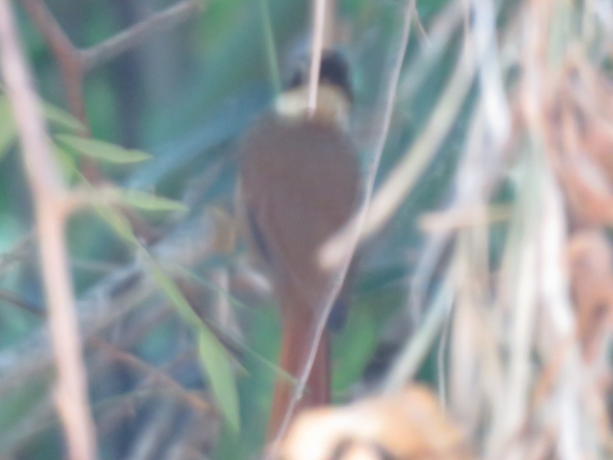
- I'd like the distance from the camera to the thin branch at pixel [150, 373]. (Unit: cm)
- The depth is 47.0 cm.
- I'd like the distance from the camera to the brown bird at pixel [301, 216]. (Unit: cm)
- The depth is 57.3 cm.
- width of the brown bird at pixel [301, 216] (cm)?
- Just about 4.7 cm.
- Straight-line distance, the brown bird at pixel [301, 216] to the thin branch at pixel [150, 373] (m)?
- I get 0.130 m.
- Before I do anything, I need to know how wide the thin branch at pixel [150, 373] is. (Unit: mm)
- It's about 4 mm across.
